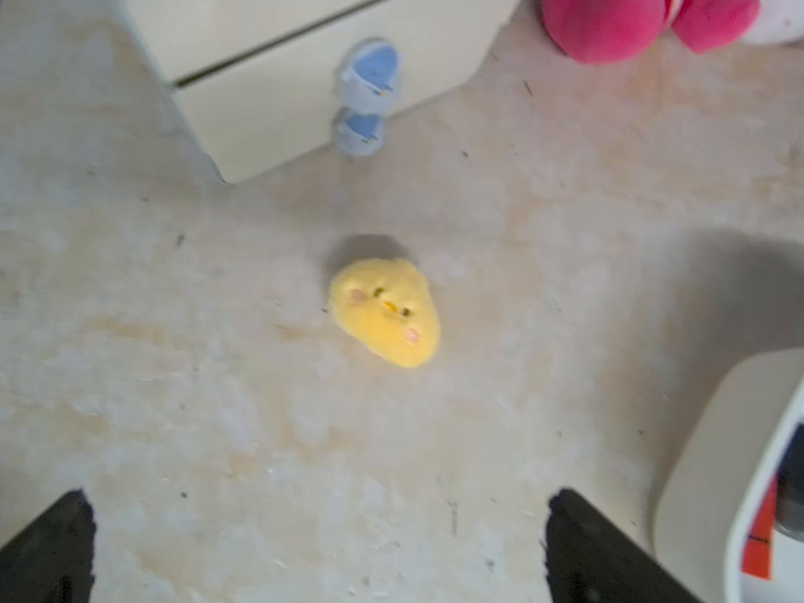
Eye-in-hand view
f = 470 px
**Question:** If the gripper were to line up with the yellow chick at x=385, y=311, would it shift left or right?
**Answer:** right

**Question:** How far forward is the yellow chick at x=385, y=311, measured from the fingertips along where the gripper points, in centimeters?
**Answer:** 14.3 centimeters

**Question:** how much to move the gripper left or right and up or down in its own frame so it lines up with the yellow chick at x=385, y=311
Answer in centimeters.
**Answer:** right: 2.5 centimeters, down: 5.2 centimeters

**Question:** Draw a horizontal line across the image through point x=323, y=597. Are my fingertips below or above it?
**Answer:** above

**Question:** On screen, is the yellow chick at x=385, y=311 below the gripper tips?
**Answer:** no

